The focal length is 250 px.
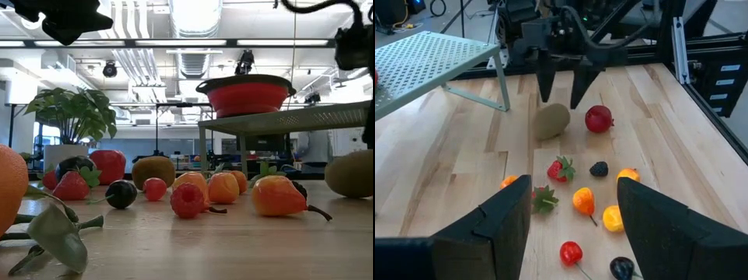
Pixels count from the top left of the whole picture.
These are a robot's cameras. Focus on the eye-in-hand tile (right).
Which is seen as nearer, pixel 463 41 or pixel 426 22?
pixel 463 41

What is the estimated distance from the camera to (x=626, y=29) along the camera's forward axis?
735mm

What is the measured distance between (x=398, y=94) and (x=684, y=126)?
453 millimetres

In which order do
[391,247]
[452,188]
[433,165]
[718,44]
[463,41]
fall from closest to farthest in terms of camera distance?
[391,247]
[452,188]
[433,165]
[463,41]
[718,44]

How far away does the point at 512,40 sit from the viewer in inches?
22.12

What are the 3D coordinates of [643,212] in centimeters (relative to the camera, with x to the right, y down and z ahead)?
(2.7, 2.4, 8.3)

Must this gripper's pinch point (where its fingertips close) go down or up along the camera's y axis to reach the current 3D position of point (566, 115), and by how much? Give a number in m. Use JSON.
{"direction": "up", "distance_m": 0.065}

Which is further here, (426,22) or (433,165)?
(426,22)

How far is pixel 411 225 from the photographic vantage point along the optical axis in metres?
0.33

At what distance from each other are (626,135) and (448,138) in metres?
0.33

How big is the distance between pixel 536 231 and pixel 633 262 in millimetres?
119

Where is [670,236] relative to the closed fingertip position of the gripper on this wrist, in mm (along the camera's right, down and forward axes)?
(23, 6, -41)

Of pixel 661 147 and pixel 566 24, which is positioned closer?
pixel 566 24

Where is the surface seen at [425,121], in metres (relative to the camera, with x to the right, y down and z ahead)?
(-0.279, -0.038, 0.506)

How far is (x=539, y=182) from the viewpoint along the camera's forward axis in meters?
0.37

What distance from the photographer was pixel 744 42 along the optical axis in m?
0.67

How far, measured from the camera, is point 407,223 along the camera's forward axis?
1.082ft

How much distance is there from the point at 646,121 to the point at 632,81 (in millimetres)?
152

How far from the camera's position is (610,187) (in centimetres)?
35.9

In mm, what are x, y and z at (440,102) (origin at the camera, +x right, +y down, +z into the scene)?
(-275, -86, 560)

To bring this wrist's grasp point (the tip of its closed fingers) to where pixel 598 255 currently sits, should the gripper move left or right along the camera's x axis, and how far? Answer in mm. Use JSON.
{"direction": "right", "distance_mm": 36}

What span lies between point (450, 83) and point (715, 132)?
0.59 m

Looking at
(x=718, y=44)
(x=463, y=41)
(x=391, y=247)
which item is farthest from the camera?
(x=718, y=44)

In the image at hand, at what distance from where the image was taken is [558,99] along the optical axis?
0.54 metres

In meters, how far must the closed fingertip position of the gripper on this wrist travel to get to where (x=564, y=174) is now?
0.25

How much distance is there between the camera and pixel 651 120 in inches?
18.54

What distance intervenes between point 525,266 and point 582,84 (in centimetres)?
26.1
